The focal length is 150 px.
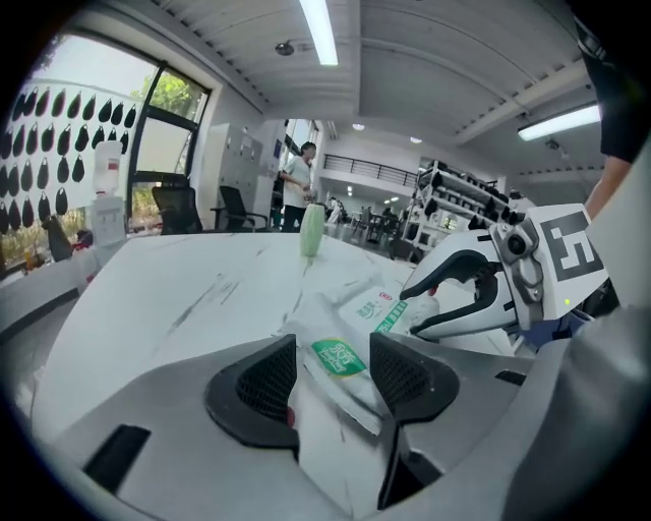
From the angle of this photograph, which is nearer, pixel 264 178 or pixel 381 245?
pixel 264 178

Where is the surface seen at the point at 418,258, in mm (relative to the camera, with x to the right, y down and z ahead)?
(1329, -28, 2113)

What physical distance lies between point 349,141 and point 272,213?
4.092 m

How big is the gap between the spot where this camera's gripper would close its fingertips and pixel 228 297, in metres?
0.144

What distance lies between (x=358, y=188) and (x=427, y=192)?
380.2 centimetres

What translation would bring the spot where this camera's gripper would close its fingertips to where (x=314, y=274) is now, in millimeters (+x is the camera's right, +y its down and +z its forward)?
(-37, -27, 186)

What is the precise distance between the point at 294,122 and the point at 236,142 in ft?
11.827

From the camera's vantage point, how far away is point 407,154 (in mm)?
4719

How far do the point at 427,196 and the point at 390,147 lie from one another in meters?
4.303

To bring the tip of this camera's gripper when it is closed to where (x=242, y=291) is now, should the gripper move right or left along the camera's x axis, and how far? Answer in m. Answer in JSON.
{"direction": "left", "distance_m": 0.124}

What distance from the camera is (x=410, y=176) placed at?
4964mm

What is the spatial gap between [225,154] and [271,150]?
1.993m

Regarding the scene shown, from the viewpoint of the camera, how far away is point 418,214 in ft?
7.861

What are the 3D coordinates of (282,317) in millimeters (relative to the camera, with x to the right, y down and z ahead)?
(-52, 63, 159)

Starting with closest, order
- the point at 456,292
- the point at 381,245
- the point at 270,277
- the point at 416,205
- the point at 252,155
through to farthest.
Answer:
the point at 270,277, the point at 456,292, the point at 252,155, the point at 416,205, the point at 381,245

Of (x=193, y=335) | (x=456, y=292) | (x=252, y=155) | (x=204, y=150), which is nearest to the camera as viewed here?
(x=193, y=335)

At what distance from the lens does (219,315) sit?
13.4 centimetres

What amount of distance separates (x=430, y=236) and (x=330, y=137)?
526.0cm

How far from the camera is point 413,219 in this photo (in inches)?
101.01

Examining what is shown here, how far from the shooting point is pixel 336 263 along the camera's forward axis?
1.271 ft

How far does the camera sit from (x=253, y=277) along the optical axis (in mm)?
229

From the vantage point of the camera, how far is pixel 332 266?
35.9 centimetres

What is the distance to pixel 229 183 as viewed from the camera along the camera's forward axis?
1.850 meters

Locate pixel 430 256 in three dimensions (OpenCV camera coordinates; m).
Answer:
(0.101, -0.004, 0.137)

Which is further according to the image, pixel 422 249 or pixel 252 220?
pixel 422 249

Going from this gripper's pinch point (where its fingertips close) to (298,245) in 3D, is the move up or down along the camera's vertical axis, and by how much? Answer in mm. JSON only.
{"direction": "up", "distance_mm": 101}

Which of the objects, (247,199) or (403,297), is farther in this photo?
(247,199)
